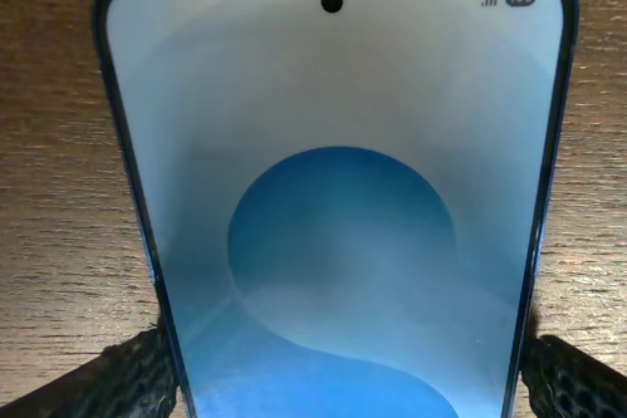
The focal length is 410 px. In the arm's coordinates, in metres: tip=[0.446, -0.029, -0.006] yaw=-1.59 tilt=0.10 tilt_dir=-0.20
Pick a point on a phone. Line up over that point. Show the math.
Phone: at (338, 108)
Where the gripper would land: (355, 353)
Offset right in the picture: about -0.003 m
Offset up in the picture: about 0.057 m
Picture right, in the arm's axes = (cos(yaw), sin(yaw)) = (cos(-1.59), sin(-1.59)) = (-0.019, -1.000)
Picture up, in the arm's axes = (-sin(yaw), cos(yaw)) = (1.000, -0.019)
Move = offset right * picture right + offset up * picture up = -0.003 * (-0.019, -1.000) + 0.057 * (1.000, -0.019) = (0.057, 0.002) m
Target = tip + move = (0.446, -0.029) + (0.057, 0.002) = (0.503, -0.027) m
Distance to move = sqrt(0.057^2 + 0.002^2) = 0.057 m
Lined up already (within 0.02 m)? 0.057 >= 0.02, so no
